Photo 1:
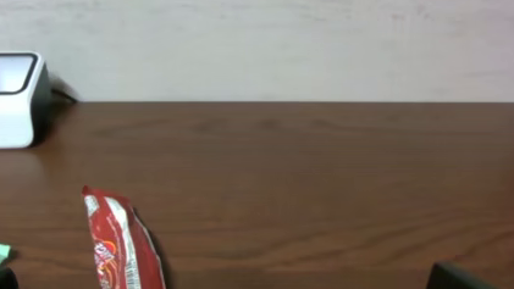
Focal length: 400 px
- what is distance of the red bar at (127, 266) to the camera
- 27 cm.
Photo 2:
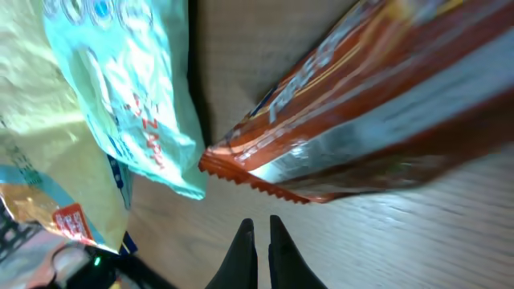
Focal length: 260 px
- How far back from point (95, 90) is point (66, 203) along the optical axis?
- 5 cm.
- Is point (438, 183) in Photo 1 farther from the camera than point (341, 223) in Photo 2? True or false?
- True.
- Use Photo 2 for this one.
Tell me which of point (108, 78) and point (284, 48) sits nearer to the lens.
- Point (284, 48).
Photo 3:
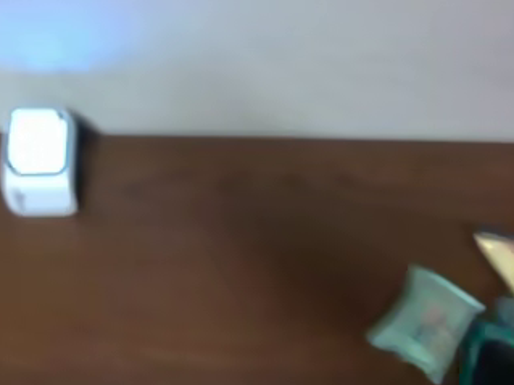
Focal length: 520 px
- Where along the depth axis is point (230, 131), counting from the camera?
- 76 cm.
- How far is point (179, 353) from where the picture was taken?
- 59 cm.
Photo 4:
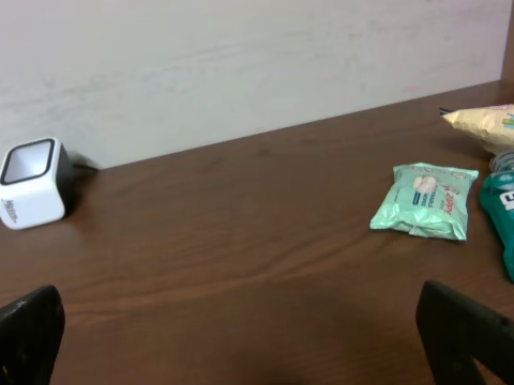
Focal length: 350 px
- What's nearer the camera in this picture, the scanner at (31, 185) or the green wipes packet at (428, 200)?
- The green wipes packet.
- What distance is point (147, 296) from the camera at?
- 32 cm.
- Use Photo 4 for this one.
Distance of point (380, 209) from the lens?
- 35 cm.
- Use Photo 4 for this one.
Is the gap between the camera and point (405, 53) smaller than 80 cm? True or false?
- True.
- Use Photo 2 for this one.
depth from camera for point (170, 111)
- 11 cm.
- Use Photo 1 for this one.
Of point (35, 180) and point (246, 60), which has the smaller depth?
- Point (35, 180).
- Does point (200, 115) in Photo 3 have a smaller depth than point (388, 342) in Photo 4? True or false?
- False.
